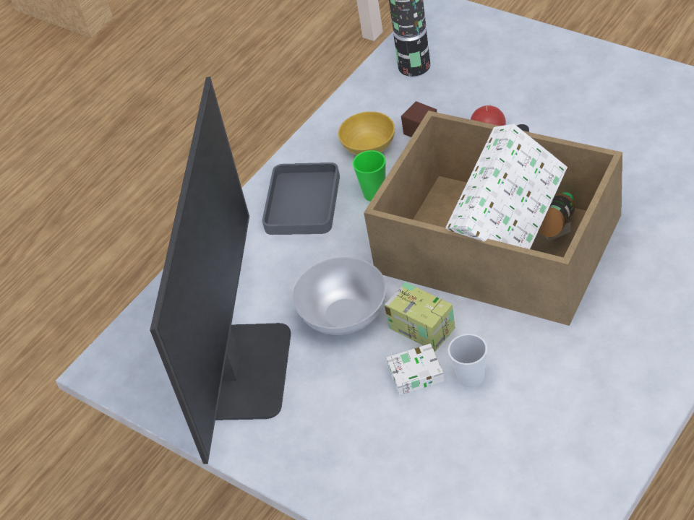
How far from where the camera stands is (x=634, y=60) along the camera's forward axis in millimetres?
2862

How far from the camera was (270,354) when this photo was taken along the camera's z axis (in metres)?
2.427

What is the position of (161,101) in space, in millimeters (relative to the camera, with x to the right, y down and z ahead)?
(-570, -488, 3978)

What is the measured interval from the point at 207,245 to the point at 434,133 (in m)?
0.628

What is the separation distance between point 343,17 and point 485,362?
2091 mm

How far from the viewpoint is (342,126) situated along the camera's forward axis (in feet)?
9.134

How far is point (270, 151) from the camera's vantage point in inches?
147.72

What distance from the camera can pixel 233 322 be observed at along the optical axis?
2.508 m

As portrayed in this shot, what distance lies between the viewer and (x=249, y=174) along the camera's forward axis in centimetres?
369.9

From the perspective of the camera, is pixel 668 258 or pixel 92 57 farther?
pixel 92 57

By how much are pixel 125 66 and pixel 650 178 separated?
80.99 inches

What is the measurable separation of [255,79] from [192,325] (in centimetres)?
201.5

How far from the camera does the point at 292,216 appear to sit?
2.678 metres

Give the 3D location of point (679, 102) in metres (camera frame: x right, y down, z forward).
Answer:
(0.706, -0.334, 2.749)

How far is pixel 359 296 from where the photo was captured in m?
2.498

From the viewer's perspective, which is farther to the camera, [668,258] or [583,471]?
[668,258]

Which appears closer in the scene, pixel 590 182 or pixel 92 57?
pixel 590 182
